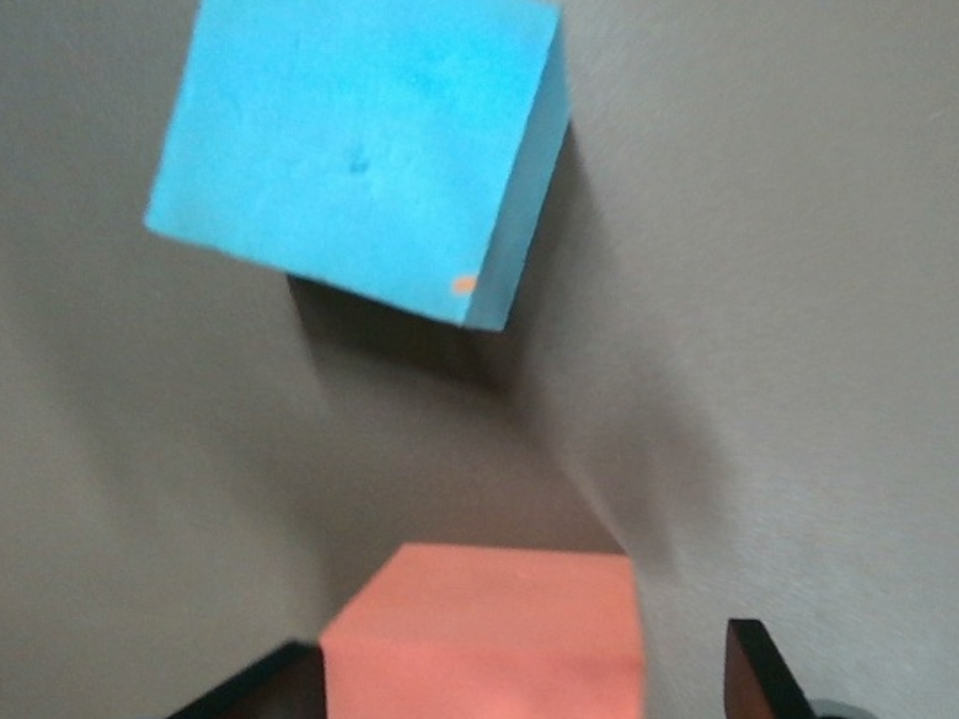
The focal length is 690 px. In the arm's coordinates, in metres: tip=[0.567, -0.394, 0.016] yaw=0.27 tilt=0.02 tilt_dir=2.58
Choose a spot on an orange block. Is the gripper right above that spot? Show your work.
Orange block: at (478, 677)
Going straight down, the gripper lands at: (525, 653)
Error right in the picture ≈ -0.006 m
Error up in the picture ≈ 0.012 m (measured parallel to the ground, though from here the point appears below the landing spot)
Picture right, in the arm's axes = (cos(yaw), sin(yaw)) = (cos(0.27), sin(0.27)) = (0.964, 0.267)
Picture up, in the arm's axes = (-sin(yaw), cos(yaw)) = (-0.267, 0.964)
Move = error right * picture right + error up * picture up = -0.006 * (0.964, 0.267) + 0.012 * (-0.267, 0.964) = (-0.009, 0.010) m
New position = tip + move = (0.567, -0.394) + (-0.009, 0.010) = (0.558, -0.384) m
Length of the move = sqrt((-0.009)^2 + 0.010^2) = 0.013 m
Lined up (within 0.02 m)? 0.013 < 0.02, so yes
